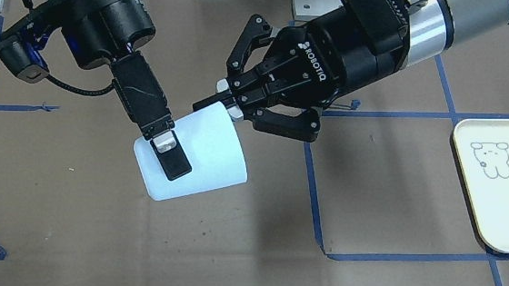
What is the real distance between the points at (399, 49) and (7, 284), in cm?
56.7
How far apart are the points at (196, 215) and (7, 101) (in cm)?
34.5
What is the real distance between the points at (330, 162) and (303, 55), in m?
0.397
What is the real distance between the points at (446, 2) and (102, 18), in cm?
29.4
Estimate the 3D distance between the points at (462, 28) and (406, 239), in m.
0.406
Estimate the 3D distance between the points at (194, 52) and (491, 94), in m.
0.485
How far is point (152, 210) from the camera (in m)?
0.889
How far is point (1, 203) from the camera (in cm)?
88.5
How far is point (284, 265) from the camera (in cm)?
86.0
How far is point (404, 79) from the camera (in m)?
1.031
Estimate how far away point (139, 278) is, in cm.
83.8
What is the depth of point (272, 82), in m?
0.558
